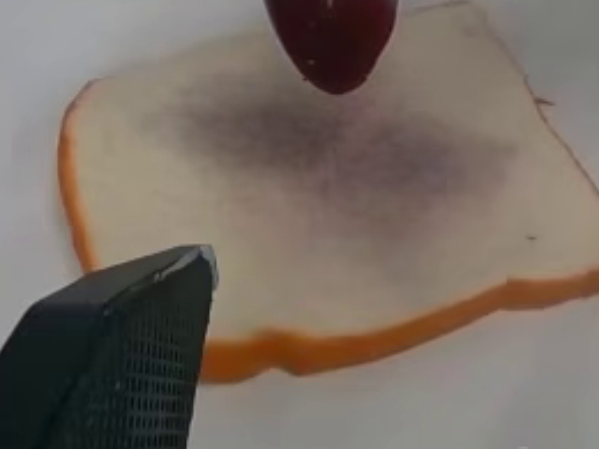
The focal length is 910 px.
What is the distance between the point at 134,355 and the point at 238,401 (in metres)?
0.129

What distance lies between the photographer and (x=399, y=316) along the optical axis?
21.4cm

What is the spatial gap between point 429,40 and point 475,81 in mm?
21

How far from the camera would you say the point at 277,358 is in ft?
0.691

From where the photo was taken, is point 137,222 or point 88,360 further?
point 137,222

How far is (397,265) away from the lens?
22.2cm

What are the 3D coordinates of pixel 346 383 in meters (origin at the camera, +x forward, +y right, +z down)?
(0.213, 0.011, 0.037)

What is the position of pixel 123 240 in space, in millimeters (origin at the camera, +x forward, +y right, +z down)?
(216, -39, 4)

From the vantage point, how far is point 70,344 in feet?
0.250

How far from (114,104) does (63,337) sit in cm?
17.3

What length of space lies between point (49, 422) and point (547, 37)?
0.860 ft

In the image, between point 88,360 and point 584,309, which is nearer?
point 88,360

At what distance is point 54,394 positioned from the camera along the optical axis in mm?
71

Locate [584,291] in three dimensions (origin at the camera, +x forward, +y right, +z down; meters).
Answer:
(0.231, 0.074, 0.018)

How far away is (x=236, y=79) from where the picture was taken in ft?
0.834

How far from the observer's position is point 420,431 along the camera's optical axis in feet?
0.680

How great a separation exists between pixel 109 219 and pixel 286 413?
0.060 m

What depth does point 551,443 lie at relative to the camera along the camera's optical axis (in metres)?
0.208

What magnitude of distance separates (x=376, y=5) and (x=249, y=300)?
7.2 cm

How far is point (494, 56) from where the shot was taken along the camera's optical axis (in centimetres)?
27.2
